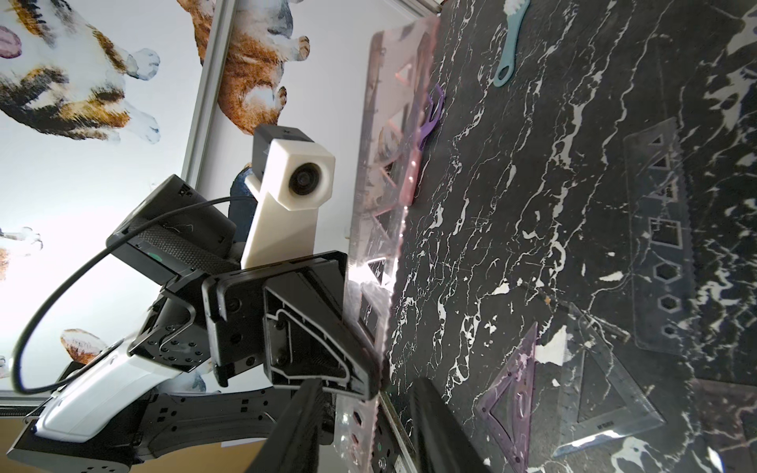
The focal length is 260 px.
(1) The stencil ruler closer than 9.8 centimetres to the fingertips? (yes/no)
Solution: no
(2) How far do I shift left or right to line up with the purple set square?
Solution: right: 14.2 centimetres
(3) What's the along-axis gap between the gripper tips and the purple set square?
Solution: 11.2 centimetres
